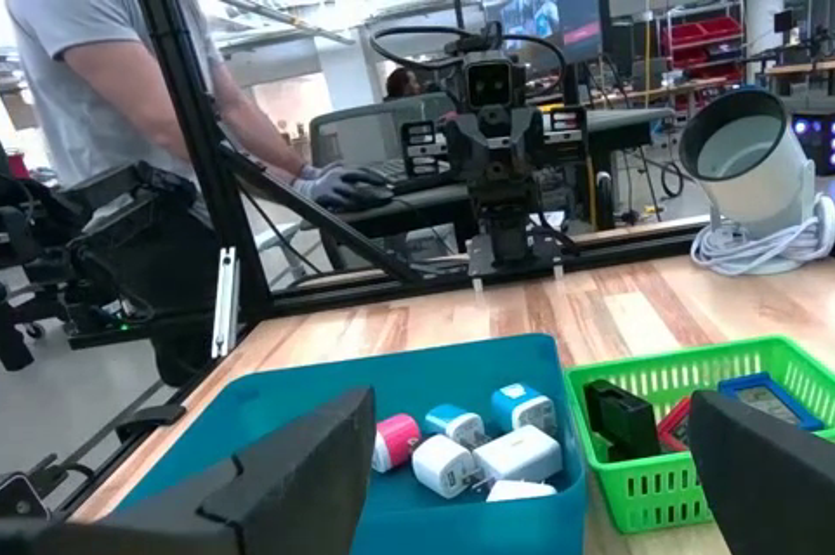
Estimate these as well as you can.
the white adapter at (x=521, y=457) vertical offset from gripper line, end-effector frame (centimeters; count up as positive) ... -15.3
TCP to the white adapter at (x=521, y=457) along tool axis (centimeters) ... 20.8
